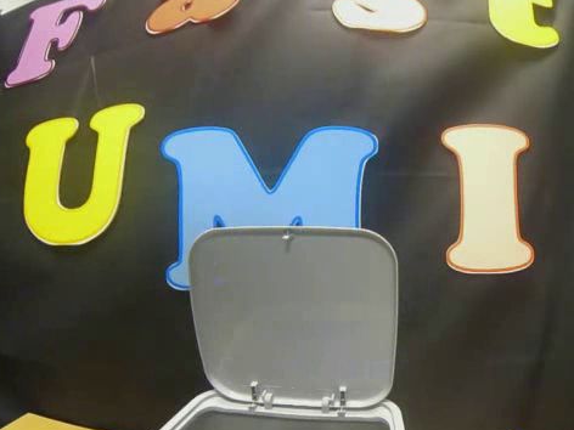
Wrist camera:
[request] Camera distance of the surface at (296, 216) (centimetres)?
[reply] 63.0cm.
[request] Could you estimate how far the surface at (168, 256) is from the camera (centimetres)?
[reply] 66.1cm.
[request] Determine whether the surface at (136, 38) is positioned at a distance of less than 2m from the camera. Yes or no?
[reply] Yes.
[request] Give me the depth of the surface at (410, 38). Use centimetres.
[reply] 64.0cm.
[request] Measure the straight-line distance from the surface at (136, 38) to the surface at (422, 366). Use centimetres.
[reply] 94.8cm.
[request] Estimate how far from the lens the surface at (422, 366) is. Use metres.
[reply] 0.585m.
